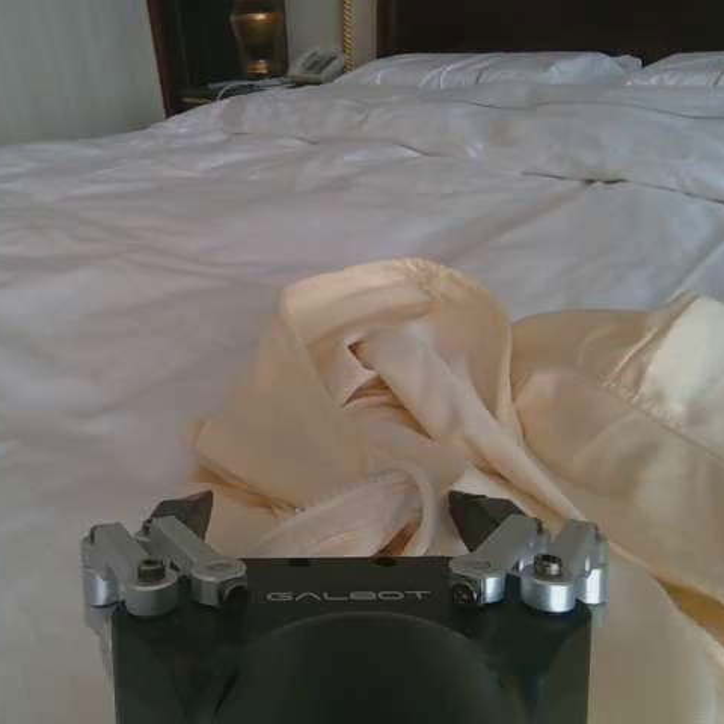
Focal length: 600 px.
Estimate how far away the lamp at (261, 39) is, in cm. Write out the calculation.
Actual size ≈ 20.6 cm
Opposite edges: (237, 39), (285, 39)
Size in the image = 285 − 237 = 48 px
Distance = focal length × actual size / size in the image = 600 × 20.6 / 48 = 257.5 cm
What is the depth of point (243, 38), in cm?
241.3
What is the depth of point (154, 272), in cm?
58.2
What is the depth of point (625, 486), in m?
0.246
